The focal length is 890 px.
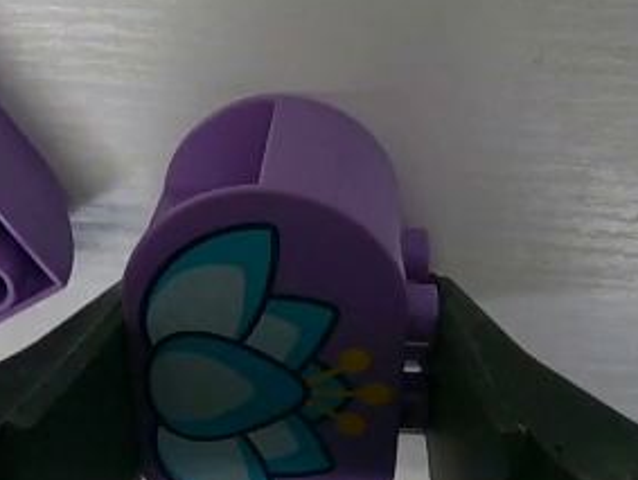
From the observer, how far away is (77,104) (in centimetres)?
13.6

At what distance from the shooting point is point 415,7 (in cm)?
12.7

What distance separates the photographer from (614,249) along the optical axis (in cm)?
14.4

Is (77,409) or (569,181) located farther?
(569,181)

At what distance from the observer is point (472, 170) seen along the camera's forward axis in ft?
0.456

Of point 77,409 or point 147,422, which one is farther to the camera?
point 147,422

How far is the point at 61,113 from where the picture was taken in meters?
0.137

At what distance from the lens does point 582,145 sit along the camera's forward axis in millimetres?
136

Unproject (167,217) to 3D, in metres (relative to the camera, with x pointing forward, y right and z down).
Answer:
(0.113, -0.019, -0.003)

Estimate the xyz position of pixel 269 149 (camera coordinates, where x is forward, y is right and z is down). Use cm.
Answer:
(11.9, -0.7, -1.2)

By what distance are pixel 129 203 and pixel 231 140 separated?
0.093 ft

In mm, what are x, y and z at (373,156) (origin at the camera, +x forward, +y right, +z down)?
(129, 8, -12)

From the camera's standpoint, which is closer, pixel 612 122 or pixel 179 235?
pixel 179 235

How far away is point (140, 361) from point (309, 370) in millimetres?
23

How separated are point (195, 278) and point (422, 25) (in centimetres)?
4.9

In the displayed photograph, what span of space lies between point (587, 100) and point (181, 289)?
67 millimetres

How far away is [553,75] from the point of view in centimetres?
13.0

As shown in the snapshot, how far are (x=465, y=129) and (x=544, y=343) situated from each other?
0.141ft

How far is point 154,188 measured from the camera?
0.469ft

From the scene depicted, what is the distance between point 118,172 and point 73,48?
2.1 centimetres

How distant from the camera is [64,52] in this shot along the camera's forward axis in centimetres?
13.2
